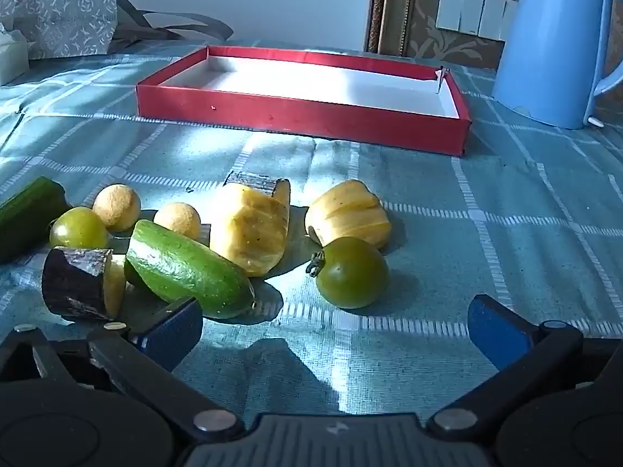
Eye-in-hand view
Switching this landscape shot to portrait by rotating it 90 degrees to the left, is the green tomato at pixel (350, 270) below or above the blue kettle at pixel (551, 65)?
1) above
2) below
2
If the photo were rotated 90 degrees clockwise, would the blue kettle at pixel (551, 65) appear below or above the green tomato at pixel (350, 270)?
1) below
2) above
1
